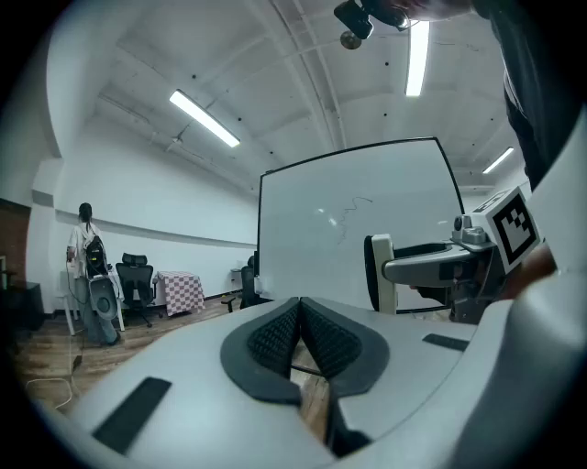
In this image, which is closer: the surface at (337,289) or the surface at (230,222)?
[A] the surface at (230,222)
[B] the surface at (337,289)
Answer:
B
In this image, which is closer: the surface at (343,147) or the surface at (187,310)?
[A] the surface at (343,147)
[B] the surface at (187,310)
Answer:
B
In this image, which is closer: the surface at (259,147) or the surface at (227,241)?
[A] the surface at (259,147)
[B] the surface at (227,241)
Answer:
A
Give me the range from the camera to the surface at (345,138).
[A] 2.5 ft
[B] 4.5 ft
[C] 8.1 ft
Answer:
C
